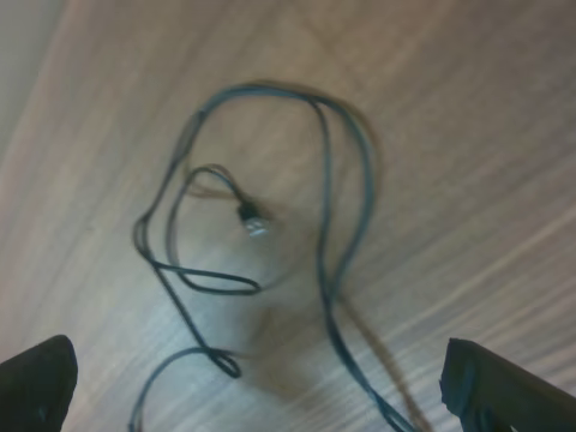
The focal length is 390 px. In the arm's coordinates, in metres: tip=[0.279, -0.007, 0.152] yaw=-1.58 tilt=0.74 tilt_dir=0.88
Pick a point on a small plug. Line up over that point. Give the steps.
Small plug: pixel (253, 222)
Where the gripper would land: (425, 278)
Offset right in the image: about -0.126 m
Offset up in the image: about 0.031 m
Image right, in the arm's axes = (cos(yaw), sin(yaw)) = (cos(-1.58), sin(-1.58)) = (-0.009, -1.000)
Image up, in the arm's axes = (-sin(yaw), cos(yaw)) = (1.000, -0.009)
Move = offset right * image right + offset up * image up = -0.126 * (-0.009, -1.000) + 0.031 * (1.000, -0.009) = (0.032, 0.126) m
New position = tip + move = (0.279, -0.007) + (0.032, 0.126) = (0.311, 0.119) m
Length of the move = sqrt(0.032^2 + 0.126^2) = 0.130 m
Lined up to begin with (within 0.02 m)? 0.130 >= 0.02, so no
